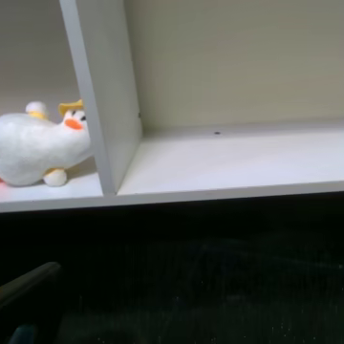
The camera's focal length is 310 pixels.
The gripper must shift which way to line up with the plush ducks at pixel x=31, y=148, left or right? left
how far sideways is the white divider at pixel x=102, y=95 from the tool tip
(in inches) 4.3in to the left
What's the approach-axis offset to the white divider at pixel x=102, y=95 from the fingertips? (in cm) 21.9cm
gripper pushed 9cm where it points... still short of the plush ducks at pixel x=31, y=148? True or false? true
